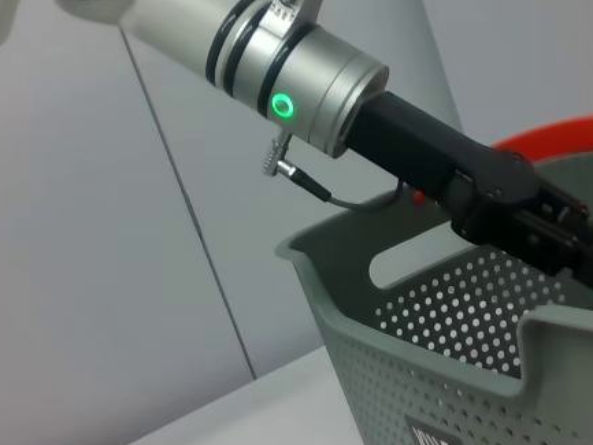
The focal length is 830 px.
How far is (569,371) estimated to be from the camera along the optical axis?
0.288 meters

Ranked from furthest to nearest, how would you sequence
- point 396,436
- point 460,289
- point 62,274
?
point 62,274
point 460,289
point 396,436

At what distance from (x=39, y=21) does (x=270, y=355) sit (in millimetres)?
437

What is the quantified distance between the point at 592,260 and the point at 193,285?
20.72 inches

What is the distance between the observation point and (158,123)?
2.899 feet

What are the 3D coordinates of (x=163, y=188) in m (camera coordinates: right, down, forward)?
(-0.143, -0.037, 0.892)

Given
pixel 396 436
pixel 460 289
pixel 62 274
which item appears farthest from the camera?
pixel 62 274

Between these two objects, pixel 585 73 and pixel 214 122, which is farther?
pixel 214 122

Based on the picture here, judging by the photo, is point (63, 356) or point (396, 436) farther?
point (63, 356)

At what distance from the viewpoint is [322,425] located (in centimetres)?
73.5

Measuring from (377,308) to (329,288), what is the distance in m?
0.044

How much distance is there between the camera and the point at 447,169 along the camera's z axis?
47.4 centimetres

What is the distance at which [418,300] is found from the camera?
61.0cm

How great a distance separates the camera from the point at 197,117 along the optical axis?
896 millimetres

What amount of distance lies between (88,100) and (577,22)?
1.576 feet

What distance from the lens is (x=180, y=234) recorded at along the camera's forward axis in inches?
35.54

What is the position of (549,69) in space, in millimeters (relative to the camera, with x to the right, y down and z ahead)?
(228, -138, 744)

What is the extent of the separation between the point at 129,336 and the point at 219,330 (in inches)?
3.90

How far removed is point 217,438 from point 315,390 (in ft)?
0.343

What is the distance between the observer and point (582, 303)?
640mm

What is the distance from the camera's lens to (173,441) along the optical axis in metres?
0.823

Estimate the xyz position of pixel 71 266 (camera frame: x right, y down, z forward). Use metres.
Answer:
(-0.234, 0.045, 0.868)
